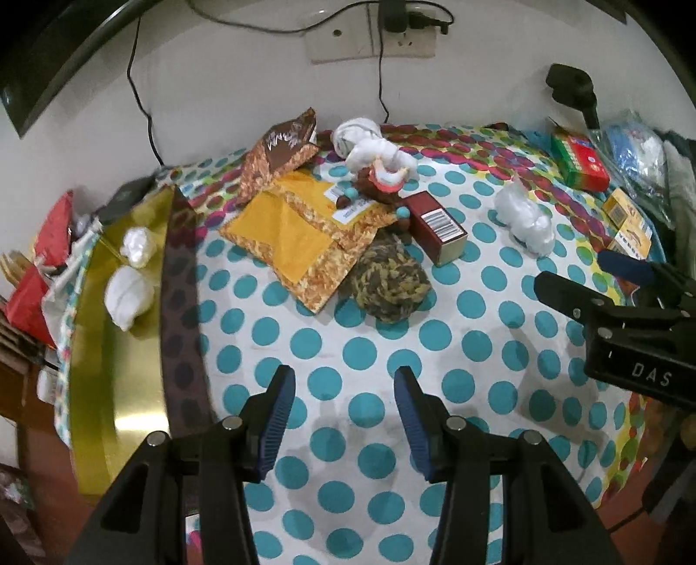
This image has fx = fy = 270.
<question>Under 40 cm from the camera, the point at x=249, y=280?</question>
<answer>Yes.</answer>
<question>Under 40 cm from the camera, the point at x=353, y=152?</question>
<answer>Yes.</answer>
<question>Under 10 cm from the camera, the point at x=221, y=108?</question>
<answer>No.</answer>
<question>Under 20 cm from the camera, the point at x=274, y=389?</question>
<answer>Yes.</answer>
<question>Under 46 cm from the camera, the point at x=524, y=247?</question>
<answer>Yes.</answer>
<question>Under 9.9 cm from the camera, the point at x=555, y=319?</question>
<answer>No.</answer>
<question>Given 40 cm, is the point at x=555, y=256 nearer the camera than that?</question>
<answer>Yes.</answer>
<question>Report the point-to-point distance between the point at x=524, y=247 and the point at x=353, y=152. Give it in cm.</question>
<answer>approx 19.7 cm</answer>
